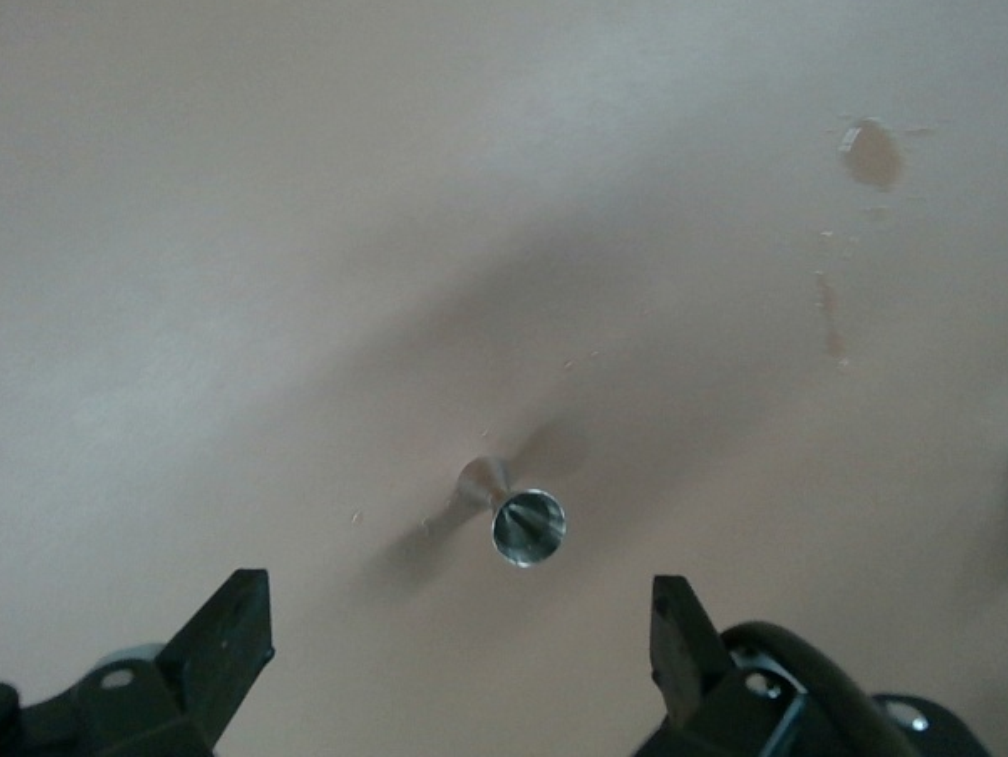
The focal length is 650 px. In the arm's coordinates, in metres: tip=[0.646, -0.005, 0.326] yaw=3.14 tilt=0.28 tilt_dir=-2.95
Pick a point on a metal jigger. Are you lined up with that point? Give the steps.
Metal jigger: at (516, 516)
Going straight down, the gripper lands at: (368, 433)
Error right in the picture ≈ 0.082 m
Error up in the picture ≈ -0.042 m
Picture right, in the arm's axes = (cos(yaw), sin(yaw)) = (cos(3.14), sin(3.14)) = (-1.000, 0.002)
Picture up, in the arm's axes = (-sin(yaw), cos(yaw)) = (-0.002, -1.000)
Move = error right × picture right + error up × picture up = 0.082 × (-1.000, 0.002) + (-0.042) × (-0.002, -1.000) = (-0.082, 0.042) m
Goal = tip + move = (0.646, -0.005) + (-0.082, 0.042) = (0.564, 0.037) m
Length of the move = √((-0.082)² + 0.042²) = 0.092 m
Lined up (within 0.02 m)? 0.092 ≥ 0.02, so no
